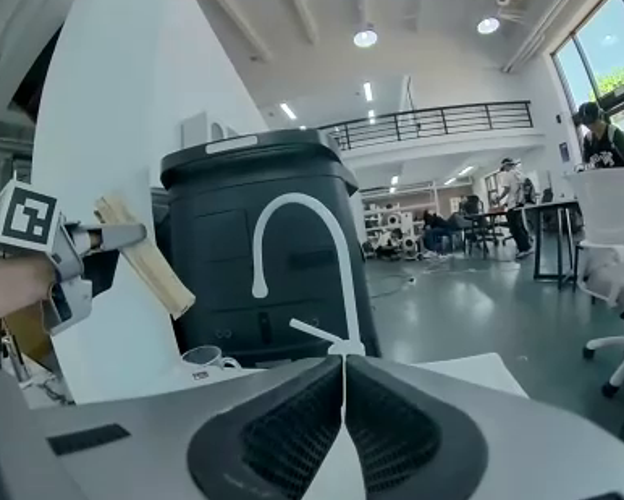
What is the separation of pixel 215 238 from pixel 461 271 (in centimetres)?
319.0

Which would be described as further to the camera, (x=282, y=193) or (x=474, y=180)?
(x=474, y=180)

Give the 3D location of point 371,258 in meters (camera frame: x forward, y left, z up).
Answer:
(4.595, -1.139, -0.165)

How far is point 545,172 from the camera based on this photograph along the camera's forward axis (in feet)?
13.005

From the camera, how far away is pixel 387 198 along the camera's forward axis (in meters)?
5.419

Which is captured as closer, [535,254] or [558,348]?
[558,348]

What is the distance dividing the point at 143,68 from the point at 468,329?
2.136 meters

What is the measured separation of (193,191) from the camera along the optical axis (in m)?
0.619

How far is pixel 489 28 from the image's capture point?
304.6 centimetres

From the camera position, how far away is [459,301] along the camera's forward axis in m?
1.951

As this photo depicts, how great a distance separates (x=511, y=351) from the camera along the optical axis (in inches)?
41.84

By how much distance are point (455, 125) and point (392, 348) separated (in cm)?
551.9

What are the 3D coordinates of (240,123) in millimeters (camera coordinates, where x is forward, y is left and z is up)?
(2723, 912, 1519)

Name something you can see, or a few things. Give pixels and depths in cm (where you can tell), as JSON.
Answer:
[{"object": "white faucet", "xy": [301, 201], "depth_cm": 36.4}, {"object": "big dark bin", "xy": [246, 246], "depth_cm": 61.3}, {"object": "tan toothbrush", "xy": [149, 272], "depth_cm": 32.3}, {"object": "small white cup", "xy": [207, 356]}]

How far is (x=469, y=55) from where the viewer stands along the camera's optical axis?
3.935 m

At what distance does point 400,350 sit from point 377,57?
19.690 ft

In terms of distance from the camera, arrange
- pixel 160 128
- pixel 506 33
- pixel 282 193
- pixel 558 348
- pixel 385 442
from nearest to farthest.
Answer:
pixel 385 442
pixel 282 193
pixel 558 348
pixel 160 128
pixel 506 33

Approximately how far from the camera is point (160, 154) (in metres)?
1.645
